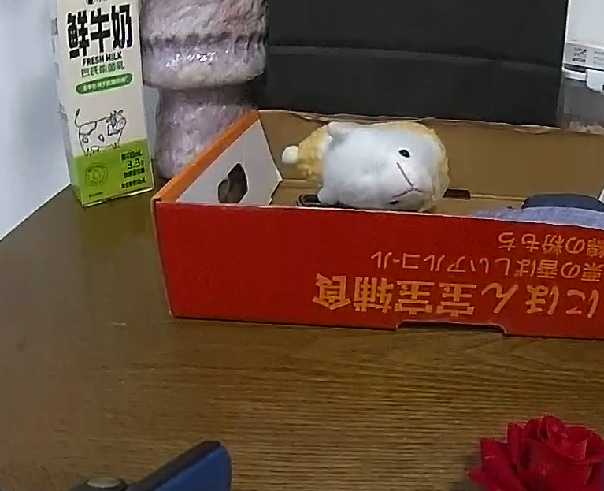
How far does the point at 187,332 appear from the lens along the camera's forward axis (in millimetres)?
323

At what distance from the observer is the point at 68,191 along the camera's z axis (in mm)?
553

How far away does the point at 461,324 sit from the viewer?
1.038 ft

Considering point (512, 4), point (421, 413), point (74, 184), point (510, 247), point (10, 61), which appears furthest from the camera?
point (10, 61)

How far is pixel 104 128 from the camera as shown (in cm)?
49.5

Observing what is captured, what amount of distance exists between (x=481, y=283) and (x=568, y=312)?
0.174ft

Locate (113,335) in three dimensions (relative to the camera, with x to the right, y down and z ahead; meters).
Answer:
(-0.110, 0.049, 0.324)

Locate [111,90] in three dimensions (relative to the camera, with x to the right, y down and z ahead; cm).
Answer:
(-17.0, -13.6, 48.5)

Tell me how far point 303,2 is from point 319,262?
0.276m

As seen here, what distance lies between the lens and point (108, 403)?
27.1 centimetres

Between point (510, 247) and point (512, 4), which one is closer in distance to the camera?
point (510, 247)

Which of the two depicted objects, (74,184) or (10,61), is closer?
(74,184)

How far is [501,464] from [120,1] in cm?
45.7

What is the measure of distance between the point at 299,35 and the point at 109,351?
30.9 centimetres

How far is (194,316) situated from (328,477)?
0.140 m

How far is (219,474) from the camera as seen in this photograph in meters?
0.129

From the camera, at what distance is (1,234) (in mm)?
745

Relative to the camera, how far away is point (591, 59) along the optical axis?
1.495 feet

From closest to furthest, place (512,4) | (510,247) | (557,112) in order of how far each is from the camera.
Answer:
(510,247) < (512,4) < (557,112)

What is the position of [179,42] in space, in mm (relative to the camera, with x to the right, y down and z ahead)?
(-110, -174, 481)

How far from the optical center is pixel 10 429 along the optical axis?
253mm

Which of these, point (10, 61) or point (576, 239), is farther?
point (10, 61)

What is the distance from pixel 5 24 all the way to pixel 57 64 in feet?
0.802
